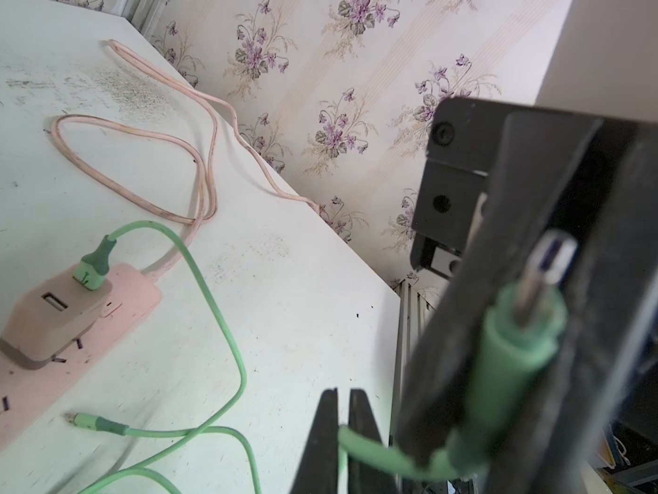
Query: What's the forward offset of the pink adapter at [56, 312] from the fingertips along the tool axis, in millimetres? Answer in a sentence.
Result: Depth-wise, along the approach, the pink adapter at [56, 312] lies in front of the fingers by 70 mm.
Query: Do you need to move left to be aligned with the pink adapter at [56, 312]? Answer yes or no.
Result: yes
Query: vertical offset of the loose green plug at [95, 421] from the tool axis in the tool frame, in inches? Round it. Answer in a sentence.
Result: The up/down move of the end effector in its own frame that lines it up with the loose green plug at [95, 421] is 4 in down.
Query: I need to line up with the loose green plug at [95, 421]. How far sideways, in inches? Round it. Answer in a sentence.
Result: The lateral offset of the loose green plug at [95, 421] from the gripper fingertips is 6 in left.
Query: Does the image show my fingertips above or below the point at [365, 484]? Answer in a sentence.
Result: The fingertips appear above the point at [365, 484] in the image.
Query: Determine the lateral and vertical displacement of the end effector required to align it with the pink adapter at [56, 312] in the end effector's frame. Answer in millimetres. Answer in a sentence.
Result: To center the pink adapter at [56, 312] on the tool axis, the gripper moves 156 mm left and 28 mm down.
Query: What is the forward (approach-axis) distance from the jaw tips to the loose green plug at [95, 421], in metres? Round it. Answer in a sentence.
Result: The remaining forward travel before the fingers are even with the loose green plug at [95, 421] is 0.07 m.
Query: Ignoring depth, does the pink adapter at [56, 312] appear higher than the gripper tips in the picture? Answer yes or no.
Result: Yes.
